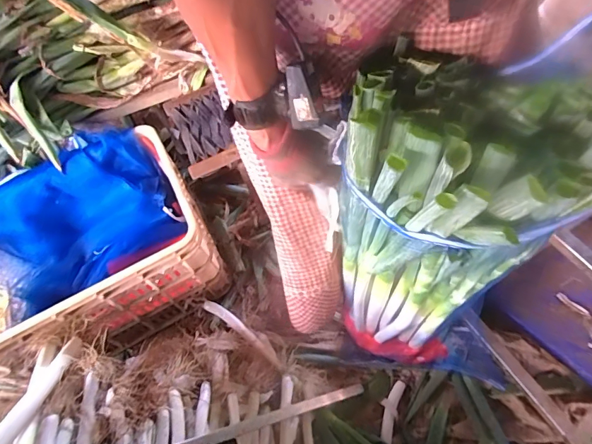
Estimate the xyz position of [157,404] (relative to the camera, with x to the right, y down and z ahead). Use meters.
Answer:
(-0.240, 0.311, 0.730)

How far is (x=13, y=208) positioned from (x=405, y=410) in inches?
38.17

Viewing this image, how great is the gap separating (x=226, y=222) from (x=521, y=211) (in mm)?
825

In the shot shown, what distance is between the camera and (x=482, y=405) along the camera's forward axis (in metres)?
0.880

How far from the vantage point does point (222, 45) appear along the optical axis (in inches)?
13.16

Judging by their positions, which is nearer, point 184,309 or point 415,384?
point 415,384

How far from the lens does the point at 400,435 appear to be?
87.2 centimetres

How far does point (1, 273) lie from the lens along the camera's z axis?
1.013 meters

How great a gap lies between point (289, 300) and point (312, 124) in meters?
0.423

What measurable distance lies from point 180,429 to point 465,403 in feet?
1.853

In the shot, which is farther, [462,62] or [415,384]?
[415,384]

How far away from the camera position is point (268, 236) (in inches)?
42.14

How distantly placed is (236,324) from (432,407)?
0.447m

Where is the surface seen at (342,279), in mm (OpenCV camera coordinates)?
(84, 104, 767)

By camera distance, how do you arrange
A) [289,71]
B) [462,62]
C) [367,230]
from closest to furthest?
[289,71]
[462,62]
[367,230]

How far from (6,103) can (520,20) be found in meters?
0.957

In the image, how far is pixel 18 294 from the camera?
1.043 m

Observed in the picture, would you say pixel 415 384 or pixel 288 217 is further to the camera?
pixel 415 384

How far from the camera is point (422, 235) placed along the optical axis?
1.420 feet

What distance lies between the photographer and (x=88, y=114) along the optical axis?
93.2cm

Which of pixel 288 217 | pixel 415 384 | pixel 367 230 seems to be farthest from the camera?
pixel 415 384

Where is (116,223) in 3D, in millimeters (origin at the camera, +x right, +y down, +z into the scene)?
(-444, 2, 997)

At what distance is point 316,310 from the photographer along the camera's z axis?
30.30 inches
